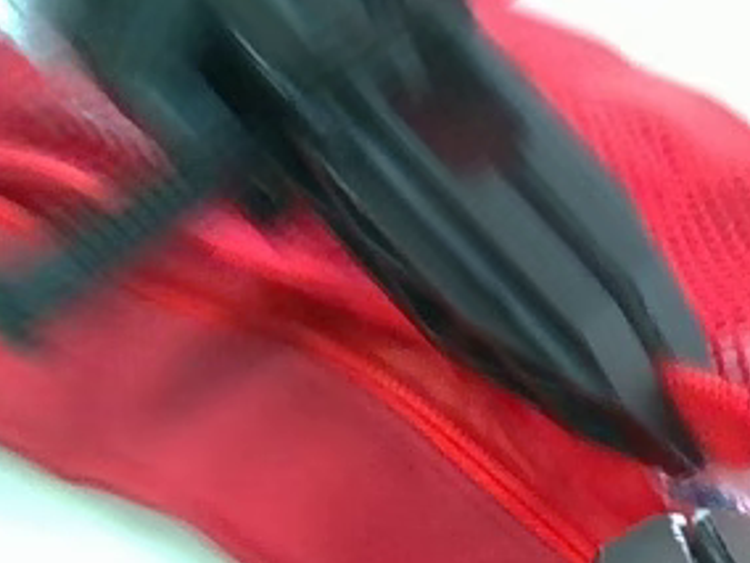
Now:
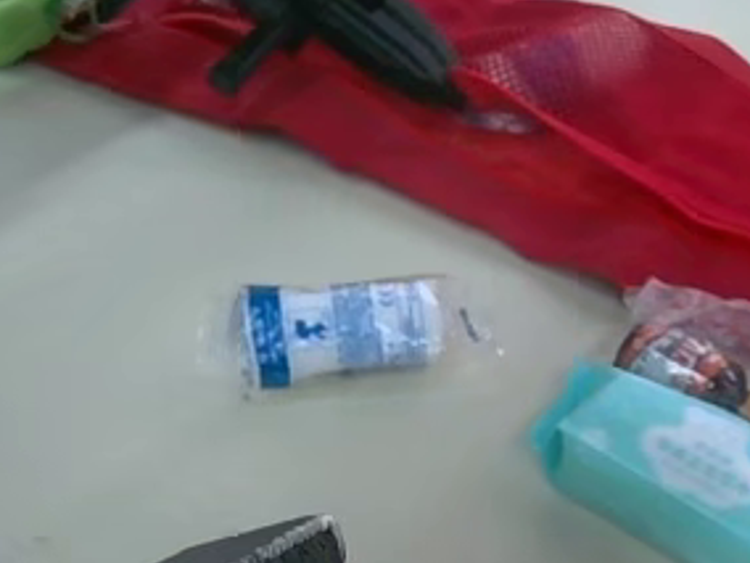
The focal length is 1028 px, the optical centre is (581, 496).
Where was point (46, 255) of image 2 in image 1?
out of view
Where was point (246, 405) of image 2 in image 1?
out of view
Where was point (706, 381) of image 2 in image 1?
out of view
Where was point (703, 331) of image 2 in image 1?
out of view
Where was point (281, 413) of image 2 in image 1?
out of view
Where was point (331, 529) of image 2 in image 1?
on the gripper
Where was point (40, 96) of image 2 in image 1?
out of view
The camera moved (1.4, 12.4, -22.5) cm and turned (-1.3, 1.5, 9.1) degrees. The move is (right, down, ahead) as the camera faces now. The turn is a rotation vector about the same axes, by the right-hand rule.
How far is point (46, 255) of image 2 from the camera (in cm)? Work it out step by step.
Same point in image 1: out of view, so can't triangulate
Depth by eye ≈ 38.1 cm
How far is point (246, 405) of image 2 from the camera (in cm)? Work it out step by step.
Same point in image 1: out of view, so can't triangulate
Depth by eye ≈ 34.2 cm
